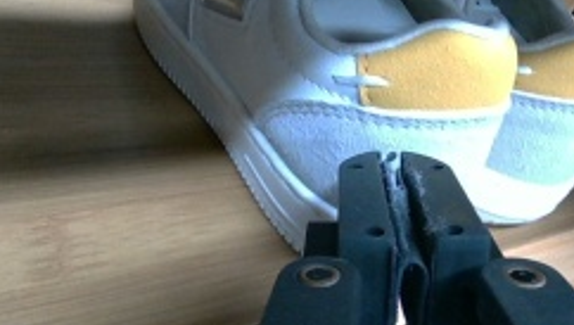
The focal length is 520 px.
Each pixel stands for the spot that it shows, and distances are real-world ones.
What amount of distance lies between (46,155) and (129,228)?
3.2cm

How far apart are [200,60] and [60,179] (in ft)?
0.162

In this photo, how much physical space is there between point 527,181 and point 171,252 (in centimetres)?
10.6

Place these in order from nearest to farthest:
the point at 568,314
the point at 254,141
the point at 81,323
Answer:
the point at 568,314 → the point at 81,323 → the point at 254,141

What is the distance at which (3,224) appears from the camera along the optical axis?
126 mm

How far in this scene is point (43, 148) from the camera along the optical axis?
0.145 meters

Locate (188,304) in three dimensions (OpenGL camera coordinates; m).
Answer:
(-0.022, -0.033, -0.123)

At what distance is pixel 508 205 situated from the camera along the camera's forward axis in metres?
0.152

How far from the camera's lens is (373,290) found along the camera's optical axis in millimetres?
78

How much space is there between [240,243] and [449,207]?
71 millimetres

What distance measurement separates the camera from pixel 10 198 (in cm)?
13.2

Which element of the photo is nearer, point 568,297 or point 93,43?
point 568,297

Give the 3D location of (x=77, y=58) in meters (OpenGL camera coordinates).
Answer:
(-0.066, 0.033, -0.174)

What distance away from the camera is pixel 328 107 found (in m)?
0.120

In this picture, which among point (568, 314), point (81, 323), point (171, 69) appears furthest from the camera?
point (171, 69)

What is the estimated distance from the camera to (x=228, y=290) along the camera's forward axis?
0.419ft

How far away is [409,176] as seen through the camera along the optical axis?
9.4 cm

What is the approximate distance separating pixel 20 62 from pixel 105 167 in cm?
4.8

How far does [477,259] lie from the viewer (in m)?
0.074

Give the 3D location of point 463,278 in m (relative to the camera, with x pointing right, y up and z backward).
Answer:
(0.027, -0.017, -0.074)

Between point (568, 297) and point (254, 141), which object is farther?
point (254, 141)

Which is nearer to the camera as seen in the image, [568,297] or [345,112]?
[568,297]

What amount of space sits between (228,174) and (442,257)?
3.62 inches
